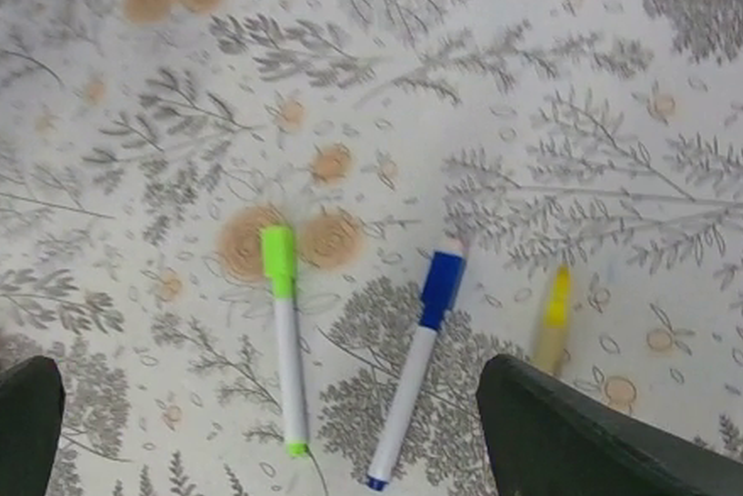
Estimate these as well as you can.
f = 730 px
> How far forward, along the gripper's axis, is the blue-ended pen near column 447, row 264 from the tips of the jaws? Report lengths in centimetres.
12.3cm
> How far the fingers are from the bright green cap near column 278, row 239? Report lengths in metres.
0.202m
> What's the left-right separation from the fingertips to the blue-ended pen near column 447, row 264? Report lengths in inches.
right 2.9in
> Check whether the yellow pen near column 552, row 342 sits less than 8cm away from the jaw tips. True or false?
false
